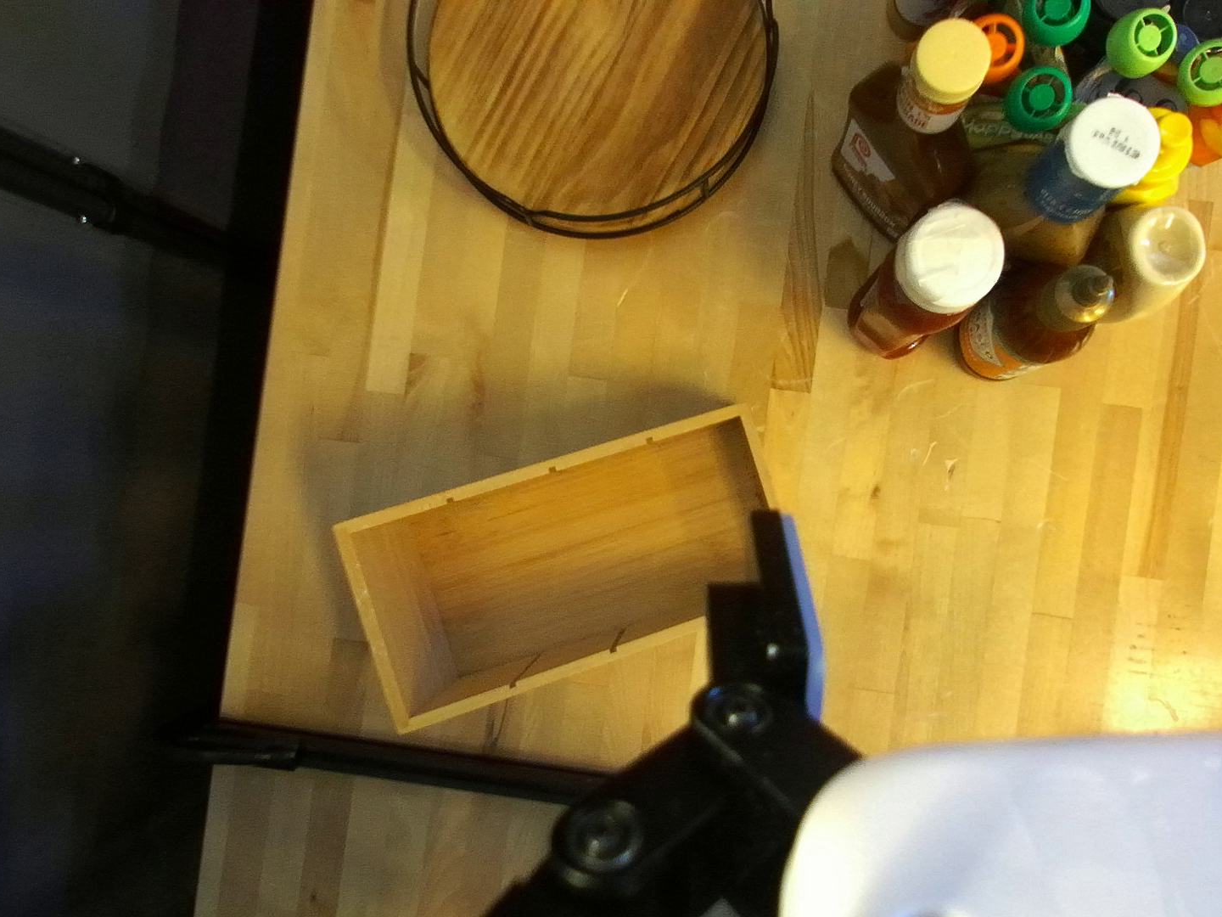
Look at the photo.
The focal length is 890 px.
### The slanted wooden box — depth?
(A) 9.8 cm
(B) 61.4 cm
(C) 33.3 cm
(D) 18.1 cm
(B) 61.4 cm

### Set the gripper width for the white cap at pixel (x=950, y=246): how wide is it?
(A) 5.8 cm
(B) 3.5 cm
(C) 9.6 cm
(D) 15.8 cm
(A) 5.8 cm

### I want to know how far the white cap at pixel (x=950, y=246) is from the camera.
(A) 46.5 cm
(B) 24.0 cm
(A) 46.5 cm

